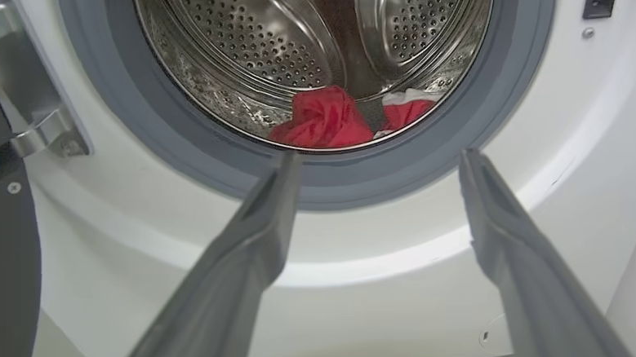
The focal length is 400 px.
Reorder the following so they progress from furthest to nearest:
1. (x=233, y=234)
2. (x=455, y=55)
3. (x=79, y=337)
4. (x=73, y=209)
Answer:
(x=455, y=55) → (x=79, y=337) → (x=73, y=209) → (x=233, y=234)

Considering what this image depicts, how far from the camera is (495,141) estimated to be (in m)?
0.339

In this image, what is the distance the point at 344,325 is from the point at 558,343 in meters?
0.432

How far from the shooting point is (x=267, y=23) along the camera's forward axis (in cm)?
66.0

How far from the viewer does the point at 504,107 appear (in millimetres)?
313

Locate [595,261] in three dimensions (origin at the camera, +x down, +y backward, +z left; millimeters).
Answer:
(95, -409, -305)

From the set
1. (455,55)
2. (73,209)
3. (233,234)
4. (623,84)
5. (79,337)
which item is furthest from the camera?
(455,55)

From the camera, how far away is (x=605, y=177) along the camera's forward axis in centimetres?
33.6

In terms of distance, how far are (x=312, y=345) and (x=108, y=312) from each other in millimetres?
212

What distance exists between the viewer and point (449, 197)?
0.379 m

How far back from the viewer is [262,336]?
1.559 feet

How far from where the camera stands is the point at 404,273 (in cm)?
41.2

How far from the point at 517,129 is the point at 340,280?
229 mm

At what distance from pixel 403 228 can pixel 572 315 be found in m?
0.347

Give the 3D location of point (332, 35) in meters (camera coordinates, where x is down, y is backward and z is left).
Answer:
(-0.240, -0.665, -0.023)

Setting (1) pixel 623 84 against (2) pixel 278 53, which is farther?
(2) pixel 278 53

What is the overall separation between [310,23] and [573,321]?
659 millimetres

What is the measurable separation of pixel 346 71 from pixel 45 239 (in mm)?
487

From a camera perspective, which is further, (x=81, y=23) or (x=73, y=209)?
(x=73, y=209)

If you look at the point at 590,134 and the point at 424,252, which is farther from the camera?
the point at 424,252

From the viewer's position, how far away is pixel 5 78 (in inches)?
11.86

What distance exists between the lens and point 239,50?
0.696 metres

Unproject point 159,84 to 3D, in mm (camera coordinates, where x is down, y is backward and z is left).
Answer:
(-79, -357, 130)
